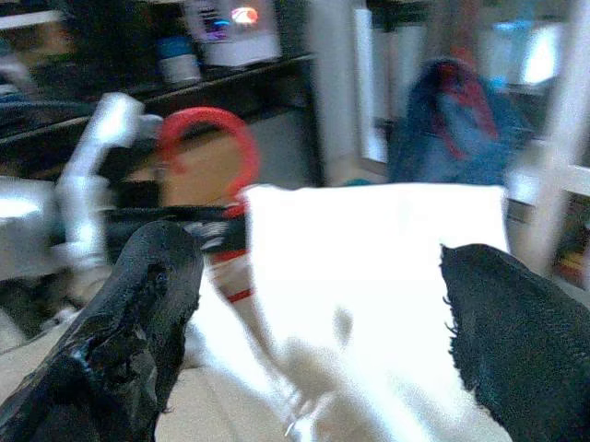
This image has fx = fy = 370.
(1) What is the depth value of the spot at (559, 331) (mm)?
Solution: 63
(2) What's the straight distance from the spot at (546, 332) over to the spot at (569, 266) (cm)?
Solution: 112
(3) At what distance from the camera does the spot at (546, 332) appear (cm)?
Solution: 6
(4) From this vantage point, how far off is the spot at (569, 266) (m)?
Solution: 0.96
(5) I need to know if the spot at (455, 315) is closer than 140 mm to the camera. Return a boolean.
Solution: true
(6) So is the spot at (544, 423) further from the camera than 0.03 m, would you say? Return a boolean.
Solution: true
